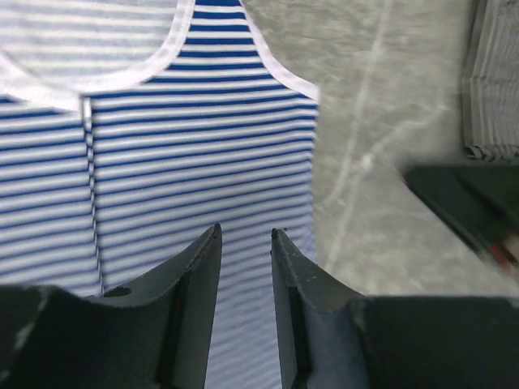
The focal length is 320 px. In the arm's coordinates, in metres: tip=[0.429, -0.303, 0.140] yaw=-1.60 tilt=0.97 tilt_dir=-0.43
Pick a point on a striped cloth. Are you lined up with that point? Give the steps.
Striped cloth: at (491, 72)
Where the gripper would land if lowered straight down: (179, 215)
Offset right in the picture ≈ 0.376 m
Offset up in the picture ≈ 0.170 m
Picture right, in the arm's axes = (cos(yaw), sin(yaw)) = (cos(-1.60), sin(-1.60)) = (-0.029, -1.000)
Picture up, in the arm's axes = (-sin(yaw), cos(yaw)) = (1.000, -0.029)
Move = offset right * picture right + offset up * picture up = 0.376 * (-0.029, -1.000) + 0.170 * (1.000, -0.029) = (0.159, -0.381) m
Target = tip + move = (0.429, -0.303) + (0.159, -0.381) = (0.588, -0.684) m
Distance to move = sqrt(0.159^2 + (-0.381)^2) = 0.413 m
Lined up (within 0.02 m)? 0.413 >= 0.02, so no
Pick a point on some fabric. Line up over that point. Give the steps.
Fabric: at (197, 130)
Where the gripper would land if lowered straight down: (179, 215)
Offset right in the picture ≈ 0.014 m
Offset up in the picture ≈ 0.068 m
Picture right, in the arm's axes = (cos(yaw), sin(yaw)) = (cos(-1.60), sin(-1.60)) = (-0.029, -1.000)
Picture up, in the arm's axes = (-sin(yaw), cos(yaw)) = (1.000, -0.029)
Move = offset right * picture right + offset up * picture up = 0.014 * (-0.029, -1.000) + 0.068 * (1.000, -0.029) = (0.068, -0.016) m
Target = tip + move = (0.429, -0.303) + (0.068, -0.016) = (0.497, -0.319) m
Distance to move = sqrt(0.068^2 + (-0.016)^2) = 0.070 m
Lined up before the move (within 0.02 m)? 0.070 >= 0.02, so no
